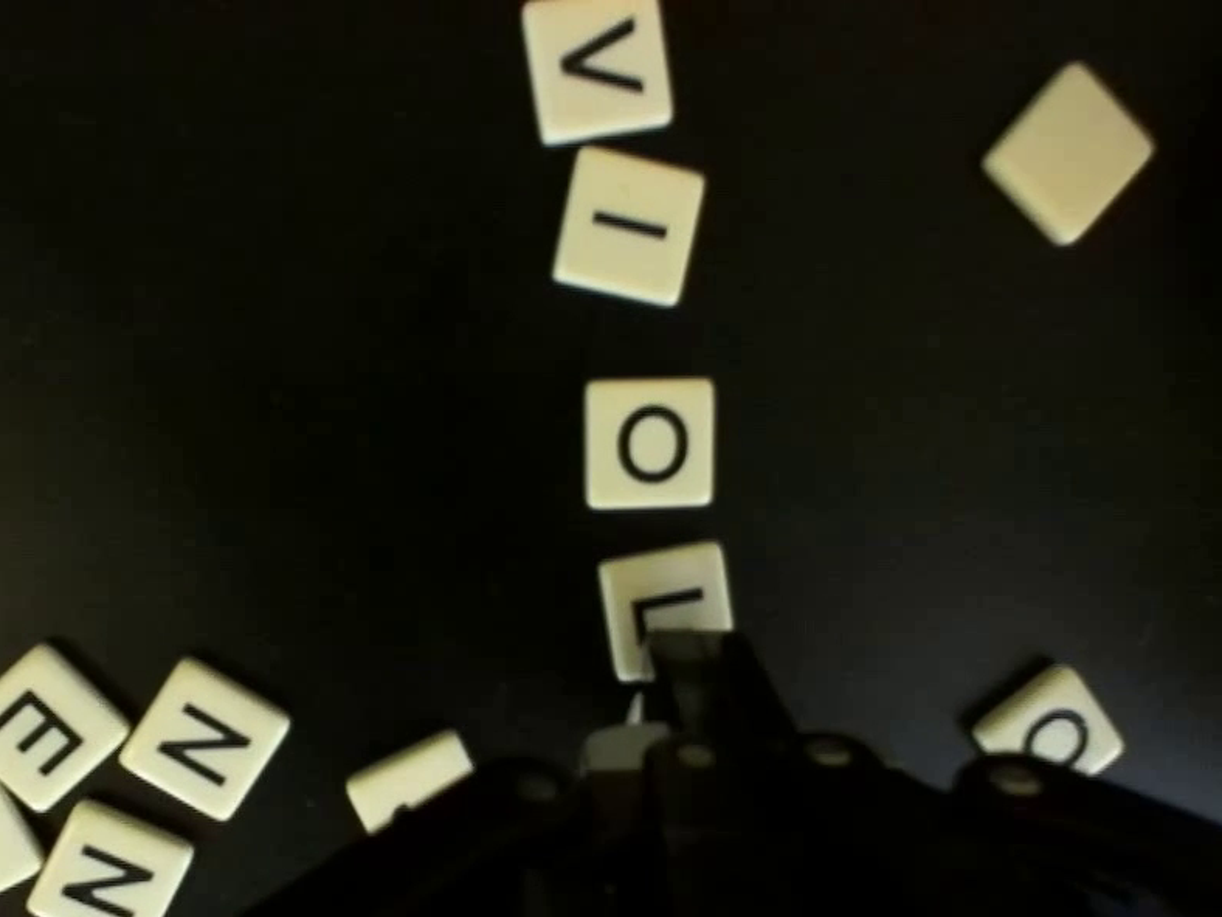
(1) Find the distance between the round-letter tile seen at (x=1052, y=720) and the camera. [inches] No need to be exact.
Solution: 7
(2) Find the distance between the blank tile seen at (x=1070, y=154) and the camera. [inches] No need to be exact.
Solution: 7
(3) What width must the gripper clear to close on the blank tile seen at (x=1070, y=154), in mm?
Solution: 21
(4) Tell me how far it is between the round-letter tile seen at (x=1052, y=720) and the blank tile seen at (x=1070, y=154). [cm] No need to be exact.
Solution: 9
